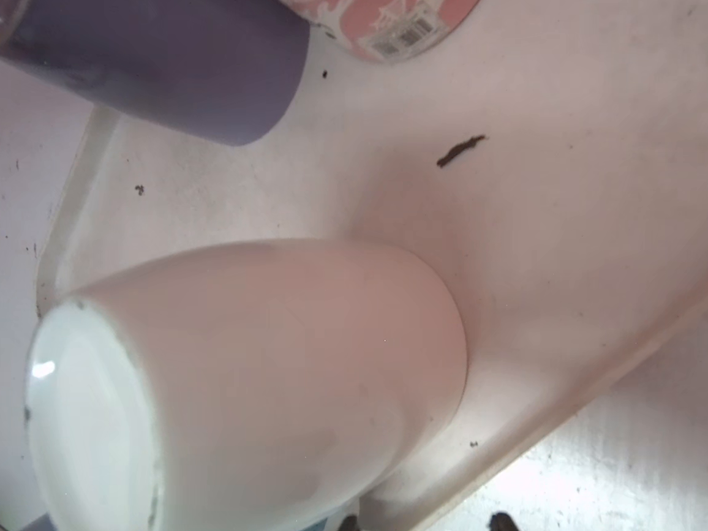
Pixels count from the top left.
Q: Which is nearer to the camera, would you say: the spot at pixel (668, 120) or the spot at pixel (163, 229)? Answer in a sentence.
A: The spot at pixel (668, 120) is in front.
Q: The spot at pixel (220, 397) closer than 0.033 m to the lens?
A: nope
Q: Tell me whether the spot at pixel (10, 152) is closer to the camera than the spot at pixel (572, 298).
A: nope
